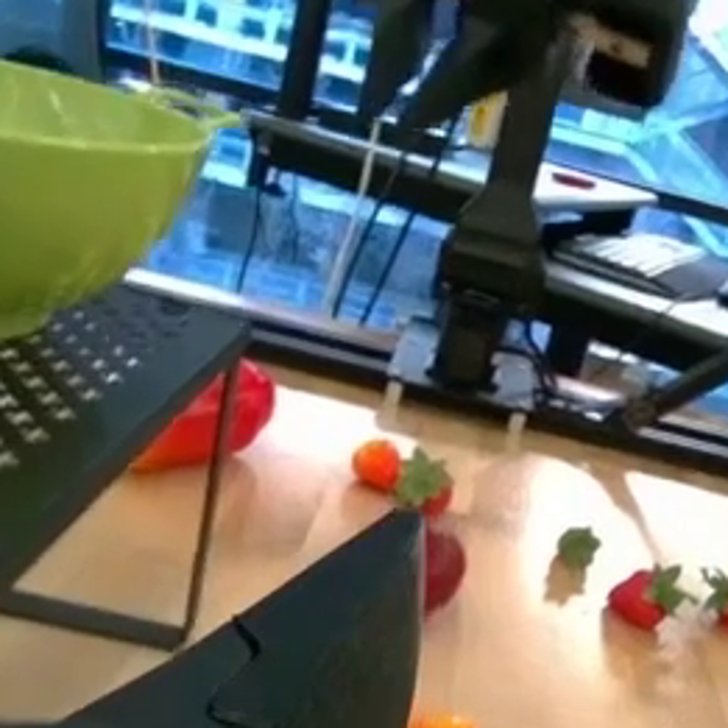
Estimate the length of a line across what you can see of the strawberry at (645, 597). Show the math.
True size ≈ 4.3 cm
Opposite edges: (622, 617), (680, 569)
Size in pixels = √((680 − 622)² + (617 − 569)²) = 75 px
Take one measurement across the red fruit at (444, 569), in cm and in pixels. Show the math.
True size ≈ 3.7 cm
Opposite edges: (444, 531), (444, 603)
Size in pixels = 603 − 531 = 72 px
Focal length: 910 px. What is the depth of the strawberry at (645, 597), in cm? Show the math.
Depth = focal length × true size / size in pixels = 910 × 4.3 / 75 = 52.2 cm
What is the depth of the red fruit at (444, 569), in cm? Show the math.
Depth = focal length × true size / size in pixels = 910 × 3.7 / 72 = 46.8 cm
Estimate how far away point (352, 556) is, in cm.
9.1
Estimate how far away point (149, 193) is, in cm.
25.5
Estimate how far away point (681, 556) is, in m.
0.624
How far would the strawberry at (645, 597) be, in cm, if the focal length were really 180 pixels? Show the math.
Depth = focal length × true size / size in pixels = 180 × 4.3 / 75 = 10.3 cm
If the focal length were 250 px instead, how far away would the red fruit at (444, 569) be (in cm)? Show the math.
Depth = focal length × true size / size in pixels = 250 × 3.7 / 72 = 12.8 cm
